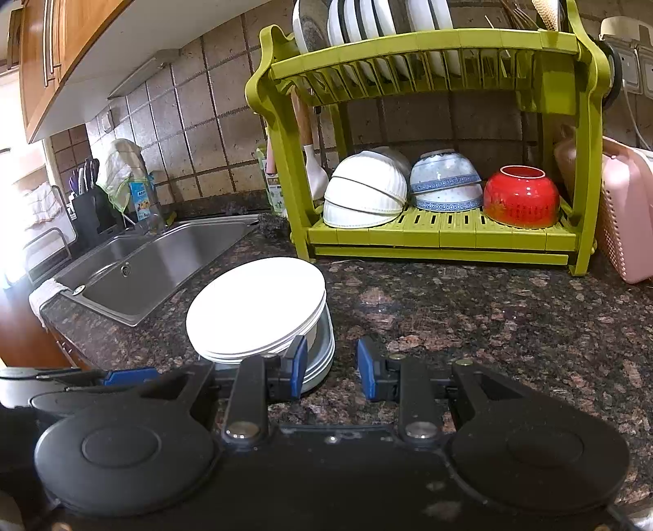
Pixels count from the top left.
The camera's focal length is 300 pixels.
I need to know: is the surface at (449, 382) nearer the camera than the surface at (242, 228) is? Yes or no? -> Yes.
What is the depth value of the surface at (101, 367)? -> The z-distance from the camera to the surface at (101, 367) is 12.7 in.
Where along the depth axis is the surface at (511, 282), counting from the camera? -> Relative to the camera, the surface at (511, 282) sits at a depth of 13.5 in.
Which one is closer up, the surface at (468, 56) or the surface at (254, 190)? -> From the camera's viewpoint, the closer of the surface at (468, 56) and the surface at (254, 190) is the surface at (468, 56).
